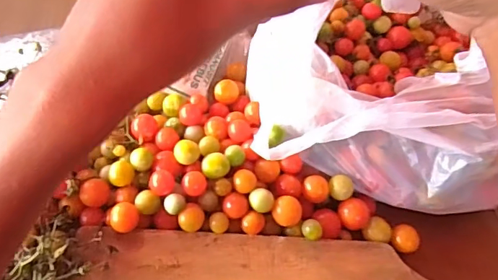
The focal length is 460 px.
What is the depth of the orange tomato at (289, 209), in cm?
32.6
